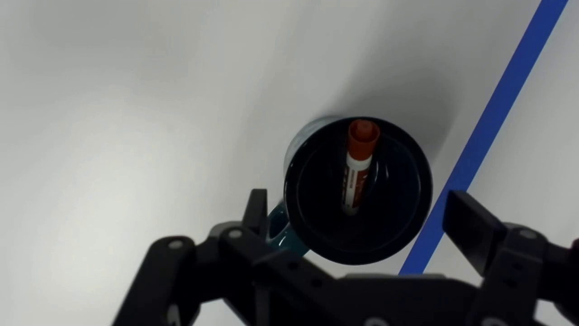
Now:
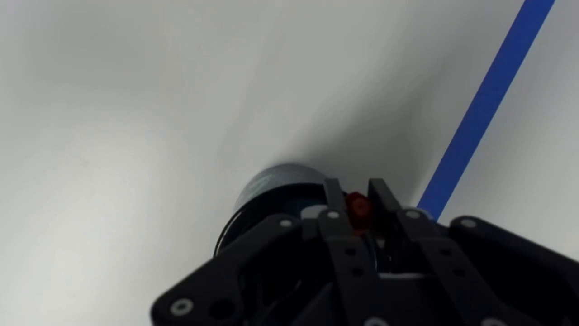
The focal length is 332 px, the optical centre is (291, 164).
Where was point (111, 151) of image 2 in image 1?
[192, 116]
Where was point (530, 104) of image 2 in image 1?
[560, 68]
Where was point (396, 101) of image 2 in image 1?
[439, 67]
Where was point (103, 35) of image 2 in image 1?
[186, 14]
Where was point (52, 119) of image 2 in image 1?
[143, 89]
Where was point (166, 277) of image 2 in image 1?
hidden
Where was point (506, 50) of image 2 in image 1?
[539, 18]
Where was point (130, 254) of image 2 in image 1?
[207, 207]
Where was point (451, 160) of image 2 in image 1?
[487, 121]
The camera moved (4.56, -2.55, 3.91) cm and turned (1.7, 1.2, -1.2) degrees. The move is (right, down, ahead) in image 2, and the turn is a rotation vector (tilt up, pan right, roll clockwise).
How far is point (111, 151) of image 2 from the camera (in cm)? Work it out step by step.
In image 1: (192, 116)
Lens distortion: small
Corrected for the turn = (192, 116) rotated by (-1.7, -1.2, 1.2) degrees = (186, 124)
Disparity in x = 186 - 111 = 75 px
Pixels from centre = 186 - 291 = -105 px
Depth = (focal length * move right - pixels from centre * move ahead) / disparity = (332 * 4.56 - (-105) * 3.91) / 75 = (1513.92 - (-410.55)) / 75 = 1924.47 / 75 = 25.7 cm
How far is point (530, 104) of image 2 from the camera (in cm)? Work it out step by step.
In image 1: (560, 68)
Lens distortion: small
Corrected for the turn = (560, 68) rotated by (-1.7, -1.2, 1.2) degrees = (548, 85)
Disparity in y = 85 - 104 = -19 px
Pixels from centre = 85 - 164 = -79 px
Depth = (focal length * move down - pixels from centre * move ahead) / disparity = (332 * (-2.55) - (-79) * 3.91) / (-19) = (-846.6 - (-308.89)) / (-19) = -537.71 / (-19) = 28.3 cm
